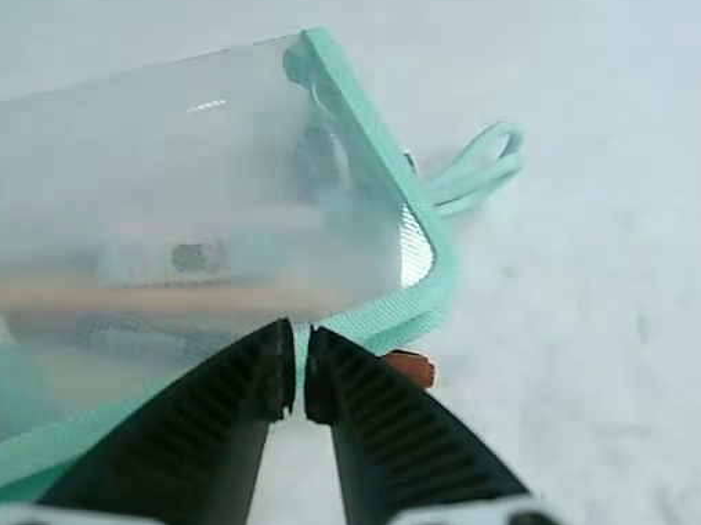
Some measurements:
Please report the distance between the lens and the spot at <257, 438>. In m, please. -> 0.11 meters or so.
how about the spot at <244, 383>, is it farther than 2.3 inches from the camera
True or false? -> True.
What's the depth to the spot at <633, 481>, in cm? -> I'd estimate 20 centimeters.
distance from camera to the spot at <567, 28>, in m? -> Around 0.34 meters.
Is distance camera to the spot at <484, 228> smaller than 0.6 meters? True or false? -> True.
